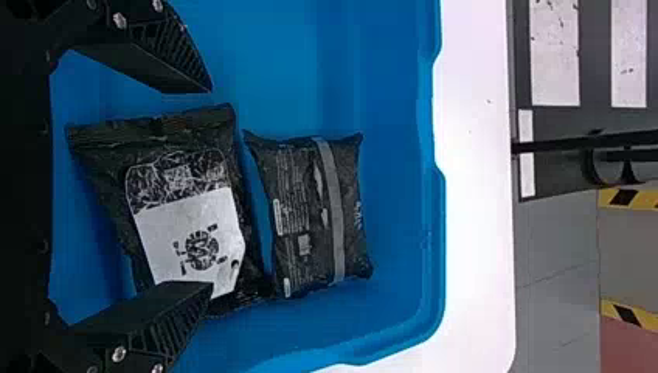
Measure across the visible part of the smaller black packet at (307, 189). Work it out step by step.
True span ≈ 10.1 cm
Opposite edges: (303, 137), (315, 287)
Span in pixels = √((315 − 303)² + (287 − 137)²) = 150 px
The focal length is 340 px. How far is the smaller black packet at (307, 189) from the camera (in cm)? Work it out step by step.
Depth = focal length × true span ÷ span in pixels = 340 × 10.1 ÷ 150 = 22.9 cm
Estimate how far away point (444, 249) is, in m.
0.241
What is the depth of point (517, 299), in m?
1.567
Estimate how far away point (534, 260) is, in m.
1.622
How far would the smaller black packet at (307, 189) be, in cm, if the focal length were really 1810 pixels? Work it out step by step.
Depth = focal length × true span ÷ span in pixels = 1810 × 10.1 ÷ 150 = 121.9 cm
